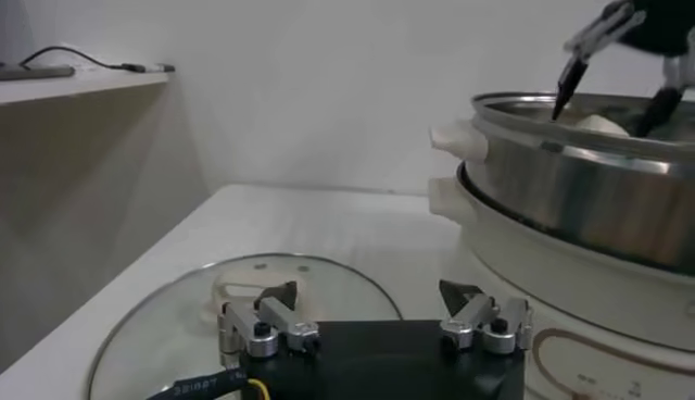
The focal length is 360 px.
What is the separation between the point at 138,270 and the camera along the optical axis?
0.442m

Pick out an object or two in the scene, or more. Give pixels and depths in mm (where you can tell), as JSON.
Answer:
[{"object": "glass lid", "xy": [207, 316]}, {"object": "steamer", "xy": [586, 208], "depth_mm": 223}]

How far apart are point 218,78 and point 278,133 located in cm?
14.3

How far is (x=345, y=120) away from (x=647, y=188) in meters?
0.508

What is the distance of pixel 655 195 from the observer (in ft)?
0.652

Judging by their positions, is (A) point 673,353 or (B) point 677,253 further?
(A) point 673,353

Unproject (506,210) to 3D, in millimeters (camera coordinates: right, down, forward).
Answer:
(120, 5, 273)

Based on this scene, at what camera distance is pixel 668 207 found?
19.7cm

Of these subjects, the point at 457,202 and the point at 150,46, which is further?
the point at 150,46

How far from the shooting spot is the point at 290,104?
0.653 m

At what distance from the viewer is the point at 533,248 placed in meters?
0.260

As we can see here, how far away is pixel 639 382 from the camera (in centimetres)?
23.7

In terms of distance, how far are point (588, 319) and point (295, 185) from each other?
0.553 metres

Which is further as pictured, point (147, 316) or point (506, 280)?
point (147, 316)

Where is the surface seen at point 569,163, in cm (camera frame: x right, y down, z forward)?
(13.8, -2.5, 22.4)

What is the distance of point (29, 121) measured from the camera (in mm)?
702

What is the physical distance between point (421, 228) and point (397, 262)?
0.108 metres

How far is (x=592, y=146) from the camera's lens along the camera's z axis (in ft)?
0.692
